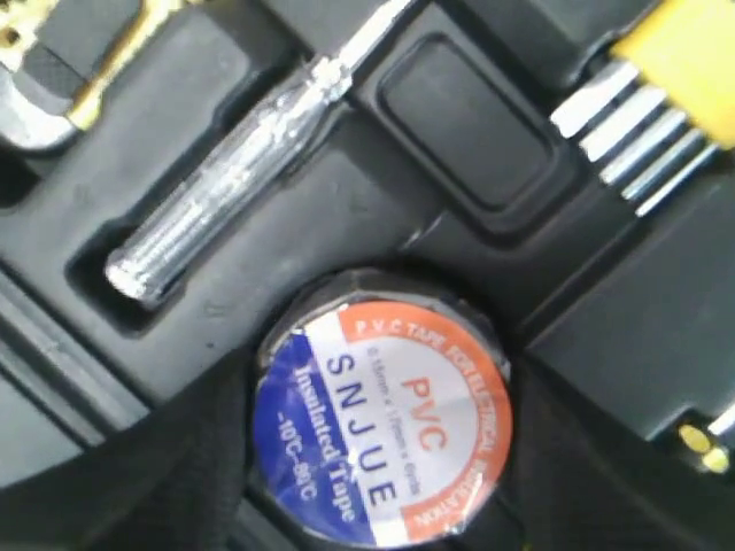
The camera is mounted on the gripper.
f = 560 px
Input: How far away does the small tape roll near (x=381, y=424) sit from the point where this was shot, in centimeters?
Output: 10.7 centimeters
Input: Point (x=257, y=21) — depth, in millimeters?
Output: 118 millimeters
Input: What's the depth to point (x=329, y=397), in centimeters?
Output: 10.7 centimeters
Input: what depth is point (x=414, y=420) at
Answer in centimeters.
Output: 10.8 centimeters
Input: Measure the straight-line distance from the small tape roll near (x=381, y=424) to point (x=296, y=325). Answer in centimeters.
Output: 2.5 centimeters
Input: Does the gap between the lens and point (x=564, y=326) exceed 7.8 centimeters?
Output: yes
